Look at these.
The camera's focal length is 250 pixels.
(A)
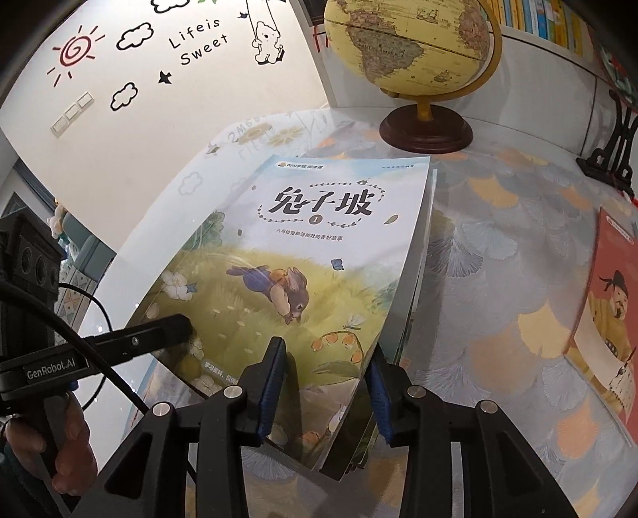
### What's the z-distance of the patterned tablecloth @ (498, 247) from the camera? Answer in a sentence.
The depth is 16.8 cm.

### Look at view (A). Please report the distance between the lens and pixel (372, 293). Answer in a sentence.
The camera is 13.1 cm from pixel (372, 293).

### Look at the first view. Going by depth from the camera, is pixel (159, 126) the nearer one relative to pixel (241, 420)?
No.

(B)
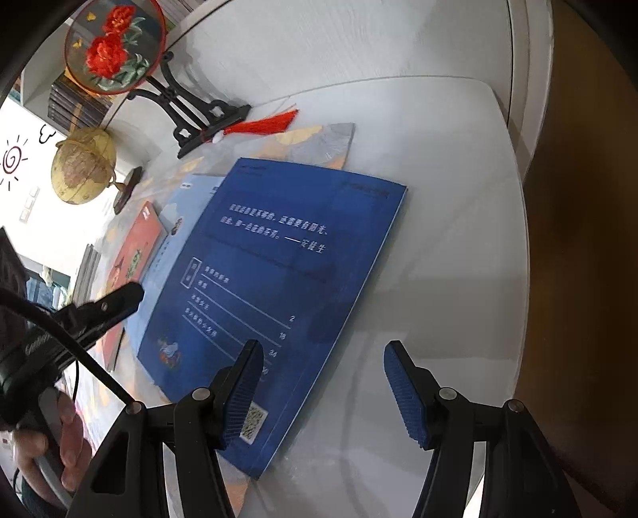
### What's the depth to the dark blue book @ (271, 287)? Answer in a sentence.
I'd say 16.6 cm.

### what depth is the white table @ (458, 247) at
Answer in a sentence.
That's 12.7 cm.

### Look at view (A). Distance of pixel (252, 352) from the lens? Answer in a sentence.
I'd say 13.1 cm.

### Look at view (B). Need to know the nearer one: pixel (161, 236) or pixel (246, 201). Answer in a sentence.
Pixel (246, 201) is nearer the lens.

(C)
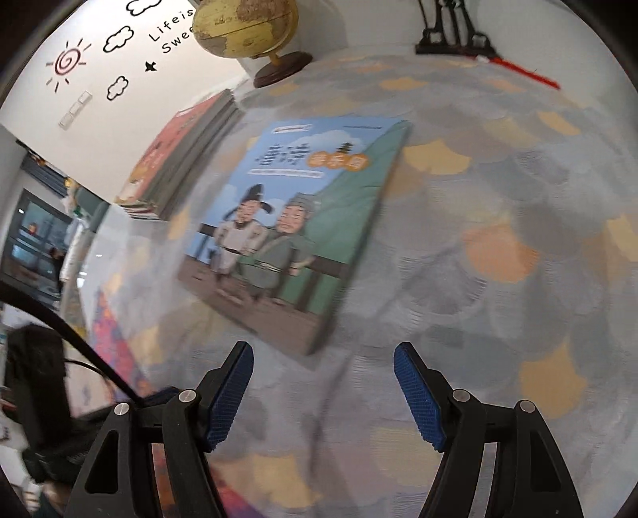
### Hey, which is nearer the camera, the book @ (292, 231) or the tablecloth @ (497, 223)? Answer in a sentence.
Pretty sure it's the tablecloth.

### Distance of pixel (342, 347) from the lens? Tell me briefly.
About 13.5 cm from the camera.

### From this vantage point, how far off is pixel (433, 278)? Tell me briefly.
12.8 cm from the camera.

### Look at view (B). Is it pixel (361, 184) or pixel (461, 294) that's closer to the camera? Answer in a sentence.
Pixel (461, 294) sits closer.

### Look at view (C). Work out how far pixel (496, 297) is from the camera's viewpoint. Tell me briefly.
Around 11.1 cm.

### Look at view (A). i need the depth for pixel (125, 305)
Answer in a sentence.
The camera is 29.3 cm from pixel (125, 305).

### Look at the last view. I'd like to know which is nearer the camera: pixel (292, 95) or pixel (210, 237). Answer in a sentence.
The nearer one is pixel (210, 237).

